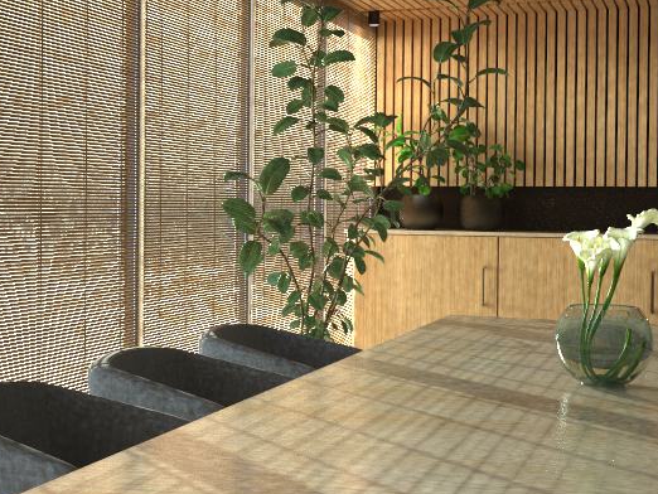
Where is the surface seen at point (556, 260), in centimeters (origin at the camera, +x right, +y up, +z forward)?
(174, -10, 869)

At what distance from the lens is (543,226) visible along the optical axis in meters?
9.50

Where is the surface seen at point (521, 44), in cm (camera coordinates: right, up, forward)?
(159, 167, 931)

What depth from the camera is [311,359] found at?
5056 millimetres

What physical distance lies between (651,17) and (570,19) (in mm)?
621

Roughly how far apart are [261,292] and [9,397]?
4.03 meters

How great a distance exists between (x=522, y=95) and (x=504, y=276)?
159cm

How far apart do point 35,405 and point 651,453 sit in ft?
5.89

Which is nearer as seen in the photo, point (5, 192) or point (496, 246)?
point (5, 192)

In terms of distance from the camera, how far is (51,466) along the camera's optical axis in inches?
107

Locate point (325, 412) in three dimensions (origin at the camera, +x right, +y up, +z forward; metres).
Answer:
(-0.01, -0.44, 2.97)

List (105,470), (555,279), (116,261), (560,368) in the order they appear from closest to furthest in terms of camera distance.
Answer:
(105,470), (560,368), (116,261), (555,279)

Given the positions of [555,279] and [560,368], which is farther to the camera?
[555,279]

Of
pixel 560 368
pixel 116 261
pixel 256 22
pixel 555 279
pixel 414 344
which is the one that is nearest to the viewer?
pixel 560 368

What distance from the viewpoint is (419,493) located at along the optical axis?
216cm

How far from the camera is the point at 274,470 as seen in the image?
2315mm

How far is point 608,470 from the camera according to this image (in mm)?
2383

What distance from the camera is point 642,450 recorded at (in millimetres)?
2585

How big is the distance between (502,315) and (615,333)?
5.48 metres

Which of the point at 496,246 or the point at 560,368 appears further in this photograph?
the point at 496,246

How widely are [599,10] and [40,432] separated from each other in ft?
22.8

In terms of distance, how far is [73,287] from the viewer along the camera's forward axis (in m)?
5.07

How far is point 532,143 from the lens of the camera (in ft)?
30.6
